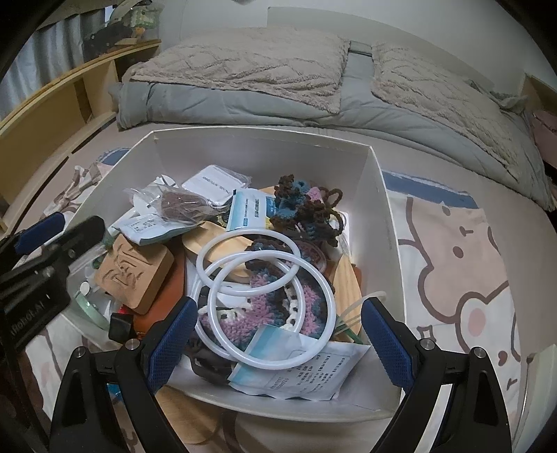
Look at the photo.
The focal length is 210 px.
The actual distance between the surface at [299, 419] and the surface at [315, 62] is close to 0.72 m.
Between the surface at [392, 114] and the surface at [306, 412], the greater distance from the camera belongs to the surface at [392, 114].
In camera coordinates, the surface at [430, 324] has a depth of 0.20 m.
From where the picture was taken, the surface at [299, 316] is about 0.14 m away.
The picture puts the surface at [299, 419] at a depth of 0.07 m.
